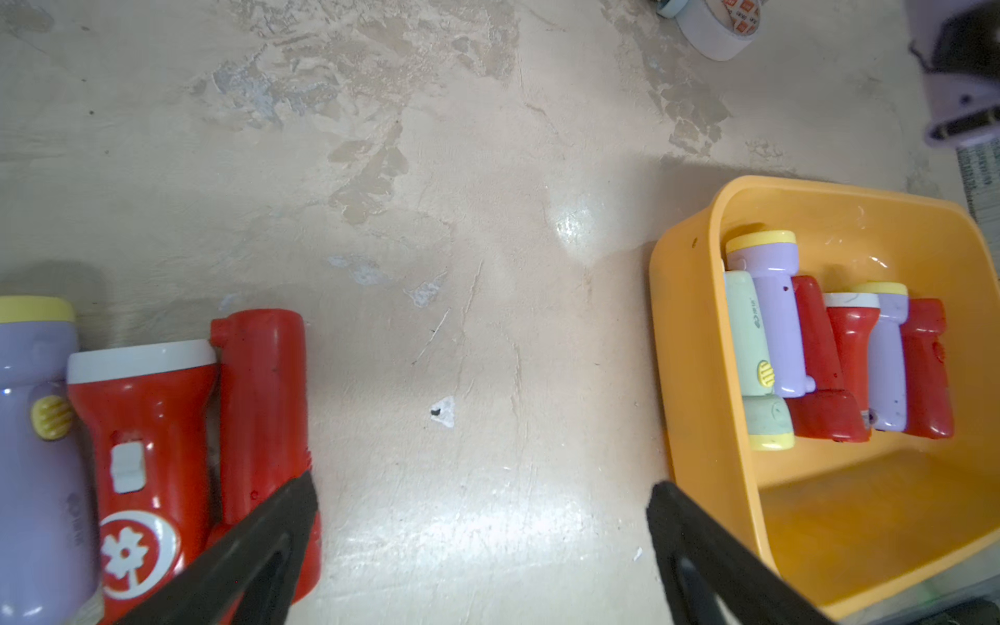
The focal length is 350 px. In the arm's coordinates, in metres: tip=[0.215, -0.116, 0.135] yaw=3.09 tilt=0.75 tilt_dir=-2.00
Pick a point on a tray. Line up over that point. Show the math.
Tray: pixel (682, 346)
Where the gripper would land: (418, 439)
Error right in the picture ≈ 0.169 m
Error up in the picture ≈ 0.054 m
Picture right, in the arm's axes = (cos(yaw), sin(yaw)) = (cos(3.09), sin(3.09)) = (-0.999, 0.052)
Picture up, in the arm's axes = (-sin(yaw), cos(yaw)) = (-0.052, -0.999)
Move = error right × picture right + error up × picture up = 0.169 × (-0.999, 0.052) + 0.054 × (-0.052, -0.999) = (-0.172, -0.045) m
Target = tip + move = (0.215, -0.116) + (-0.172, -0.045) = (0.043, -0.161) m
Length of the move = √((-0.172)² + (-0.045)²) = 0.178 m
Lined up already (within 0.02 m)? 0.178 ≥ 0.02, so no
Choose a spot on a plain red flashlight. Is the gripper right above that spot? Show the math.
Plain red flashlight: pixel (263, 405)
Where the gripper would land: (418, 439)
Error right in the picture ≈ -0.075 m
Error up in the picture ≈ 0.021 m
Picture right, in the arm's axes = (cos(yaw), sin(yaw)) = (cos(3.09), sin(3.09)) = (-0.999, 0.052)
Picture up, in the arm's axes = (-sin(yaw), cos(yaw)) = (-0.052, -0.999)
Move = error right × picture right + error up × picture up = -0.075 × (-0.999, 0.052) + 0.021 × (-0.052, -0.999) = (0.074, -0.025) m
Target = tip + move = (0.215, -0.116) + (0.074, -0.025) = (0.289, -0.141) m
Length of the move = √(0.074² + (-0.025)²) = 0.078 m
Lined up (within 0.02 m)? 0.078 ≥ 0.02, so no
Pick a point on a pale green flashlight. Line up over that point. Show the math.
Pale green flashlight: pixel (749, 335)
Where the gripper would land: (418, 439)
Error right in the picture ≈ 0.228 m
Error up in the picture ≈ 0.062 m
Picture right, in the arm's axes = (cos(yaw), sin(yaw)) = (cos(3.09), sin(3.09)) = (-0.999, 0.052)
Picture up, in the arm's axes = (-sin(yaw), cos(yaw)) = (-0.052, -0.999)
Move = error right × picture right + error up × picture up = 0.228 × (-0.999, 0.052) + 0.062 × (-0.052, -0.999) = (-0.231, -0.050) m
Target = tip + move = (0.215, -0.116) + (-0.231, -0.050) = (-0.016, -0.166) m
Length of the move = √((-0.231)² + (-0.050)²) = 0.236 m
Lined up already (within 0.02 m)? 0.236 ≥ 0.02, so no
